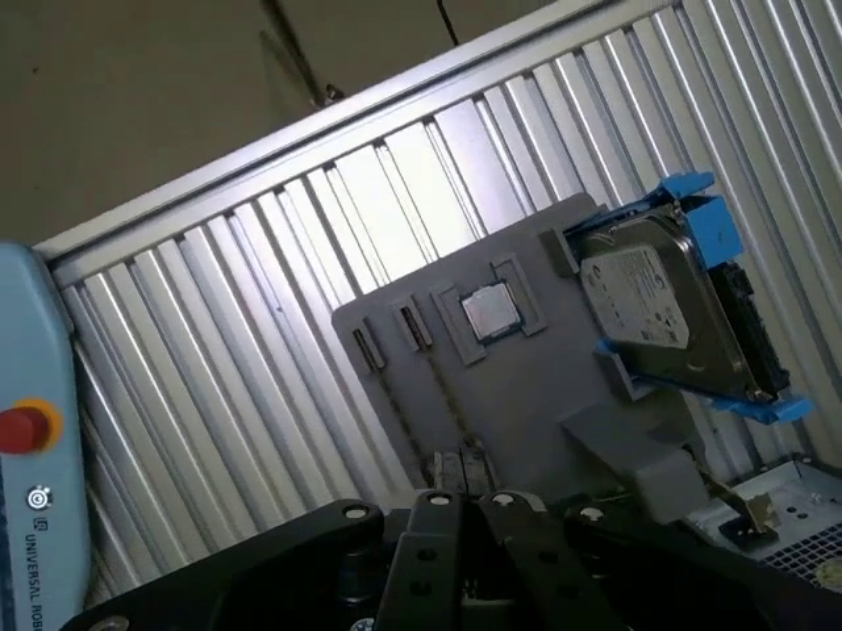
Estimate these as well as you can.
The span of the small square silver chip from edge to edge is 0.032 metres.
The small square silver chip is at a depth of 0.359 metres.
